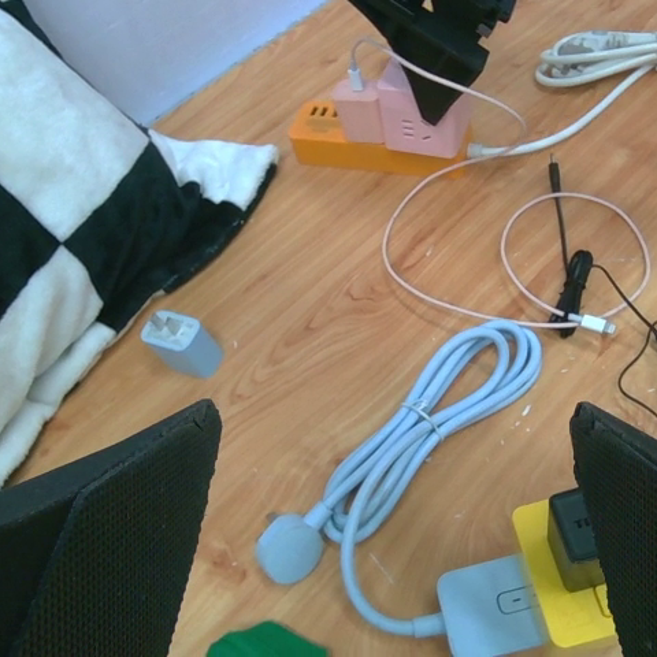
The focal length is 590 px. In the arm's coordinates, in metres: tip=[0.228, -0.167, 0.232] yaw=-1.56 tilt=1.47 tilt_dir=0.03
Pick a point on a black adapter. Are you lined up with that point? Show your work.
Black adapter: at (570, 527)
Where the gripper would land if it went straight down: (464, 576)
Gap right in the image ≈ 0.048 m
Gap up in the image ≈ -0.007 m (measured in the arm's xy plane; from this camera angle, the point appears above the landing spot)
Image right, in the arm's axes = (cos(yaw), sin(yaw)) = (cos(-1.56), sin(-1.56)) = (0.011, -1.000)
Image up, in the arm's axes = (-sin(yaw), cos(yaw)) = (1.000, 0.011)
Move = gap right × image right + gap up × image up = 0.048 × (0.011, -1.000) + (-0.007) × (1.000, 0.011) = (-0.006, -0.048) m
New position = tip + move = (0.228, -0.167) + (-0.006, -0.048) = (0.222, -0.215) m
Length of the move = √((-0.006)² + (-0.048)²) = 0.048 m
Lined up (within 0.02 m)? 0.048 ≥ 0.02, so no
